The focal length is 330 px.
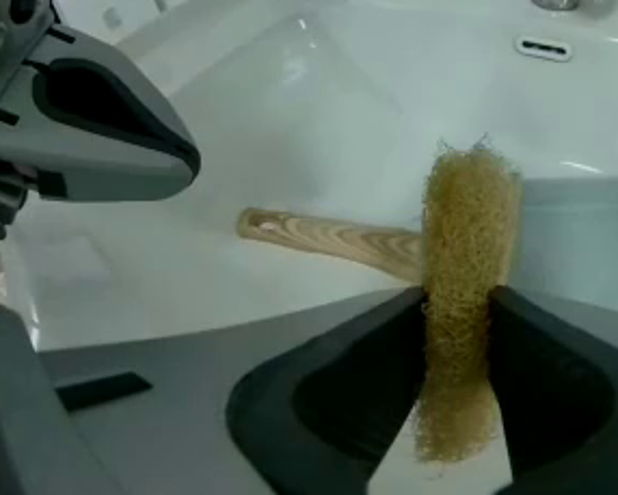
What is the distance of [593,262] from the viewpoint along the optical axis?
0.206 metres

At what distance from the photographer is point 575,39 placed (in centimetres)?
16.9

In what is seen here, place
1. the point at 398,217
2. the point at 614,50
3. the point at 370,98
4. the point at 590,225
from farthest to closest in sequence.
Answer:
the point at 370,98 > the point at 398,217 > the point at 590,225 > the point at 614,50

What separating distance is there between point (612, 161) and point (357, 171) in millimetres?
271

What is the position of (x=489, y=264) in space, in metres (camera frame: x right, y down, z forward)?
(0.055, 0.008, 0.096)

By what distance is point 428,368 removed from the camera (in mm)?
110

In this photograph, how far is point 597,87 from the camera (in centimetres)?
18.2

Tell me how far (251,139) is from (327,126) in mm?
89

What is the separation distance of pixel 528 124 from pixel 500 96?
0.043m

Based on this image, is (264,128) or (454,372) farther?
(264,128)

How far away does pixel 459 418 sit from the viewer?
110 mm

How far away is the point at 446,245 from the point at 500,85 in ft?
0.834

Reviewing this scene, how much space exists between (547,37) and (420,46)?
0.139 meters

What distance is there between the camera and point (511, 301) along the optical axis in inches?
3.37

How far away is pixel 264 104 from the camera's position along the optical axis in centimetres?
36.6

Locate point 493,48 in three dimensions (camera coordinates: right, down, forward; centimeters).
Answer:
(16.2, -18.2, 23.0)

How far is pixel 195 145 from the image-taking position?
18.0 cm

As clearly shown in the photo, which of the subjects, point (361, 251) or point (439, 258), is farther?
point (361, 251)

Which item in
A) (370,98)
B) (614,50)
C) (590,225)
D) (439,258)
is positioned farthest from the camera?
(370,98)

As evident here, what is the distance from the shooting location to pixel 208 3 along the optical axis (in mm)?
422

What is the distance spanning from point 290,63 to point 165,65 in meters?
0.148

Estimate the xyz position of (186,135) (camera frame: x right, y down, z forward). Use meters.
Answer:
(-0.068, -0.055, 0.179)

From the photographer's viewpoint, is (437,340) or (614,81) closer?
(437,340)
